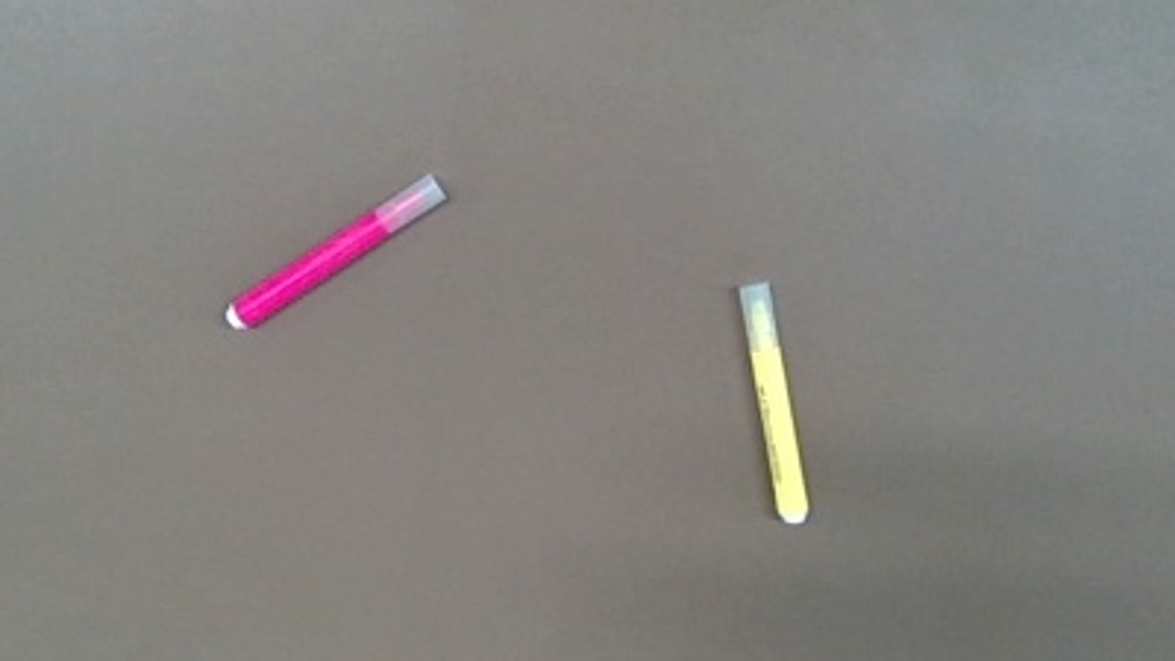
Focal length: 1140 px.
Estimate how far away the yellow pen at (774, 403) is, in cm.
62.0
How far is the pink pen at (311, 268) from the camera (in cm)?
60.2
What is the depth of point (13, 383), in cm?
62.2
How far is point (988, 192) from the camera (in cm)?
59.3
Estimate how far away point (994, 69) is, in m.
0.584
